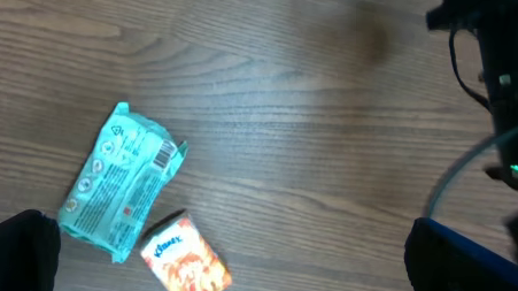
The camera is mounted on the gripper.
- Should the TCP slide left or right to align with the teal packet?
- I'd say left.
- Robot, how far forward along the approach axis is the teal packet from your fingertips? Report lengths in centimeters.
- Close to 19.0 centimeters.
